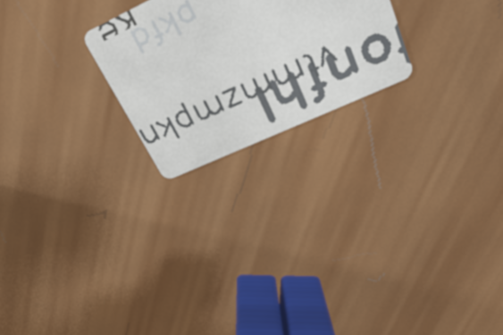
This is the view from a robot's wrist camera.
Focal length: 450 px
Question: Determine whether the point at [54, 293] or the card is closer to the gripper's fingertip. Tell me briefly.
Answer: The card is closer.

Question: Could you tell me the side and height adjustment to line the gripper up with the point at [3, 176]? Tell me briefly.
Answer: Needs 89 millimeters left and 6 millimeters up to point at the point at [3, 176].

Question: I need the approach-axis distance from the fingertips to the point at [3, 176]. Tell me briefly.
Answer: Looks like 56 millimeters.

